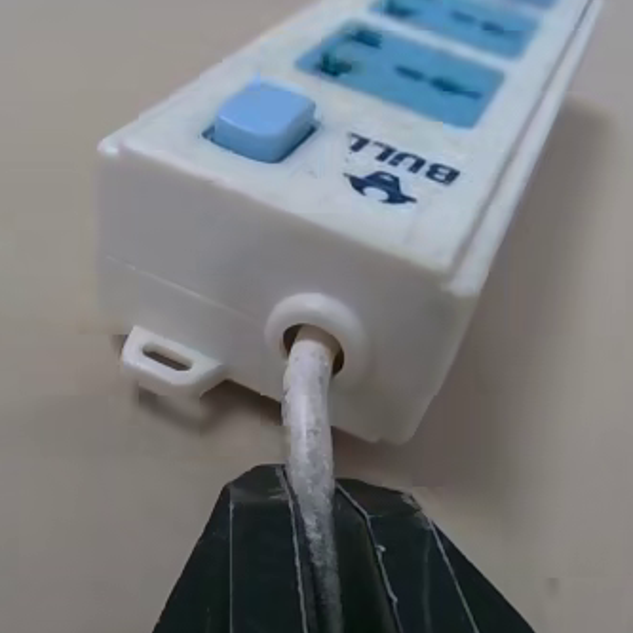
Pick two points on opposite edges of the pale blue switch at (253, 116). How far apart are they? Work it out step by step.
Physical size ≈ 1.2 cm
Opposite edges: (224, 104), (302, 138)
Apparent size = √((302 - 224)² + (138 - 104)²) = 85 px
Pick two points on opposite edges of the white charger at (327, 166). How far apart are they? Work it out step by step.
Physical size ≈ 5.4 cm
Opposite edges: (169, 99), (500, 239)
Apparent size = √((500 - 169)² + (239 - 99)²) = 359 px
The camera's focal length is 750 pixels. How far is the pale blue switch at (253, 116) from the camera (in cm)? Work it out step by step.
Distance = focal length · physical size / apparent size = 750 · 1.2 / 85 = 10.6 cm
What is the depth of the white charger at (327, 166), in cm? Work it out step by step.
Distance = focal length · physical size / apparent size = 750 · 5.4 / 359 = 11.3 cm
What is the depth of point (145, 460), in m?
0.124
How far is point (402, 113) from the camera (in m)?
0.124
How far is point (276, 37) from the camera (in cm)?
14.1
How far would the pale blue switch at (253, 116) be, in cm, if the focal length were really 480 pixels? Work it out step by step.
Distance = focal length · physical size / apparent size = 480 · 1.2 / 85 = 6.8 cm
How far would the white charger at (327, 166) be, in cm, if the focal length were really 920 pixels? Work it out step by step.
Distance = focal length · physical size / apparent size = 920 · 5.4 / 359 = 13.8 cm
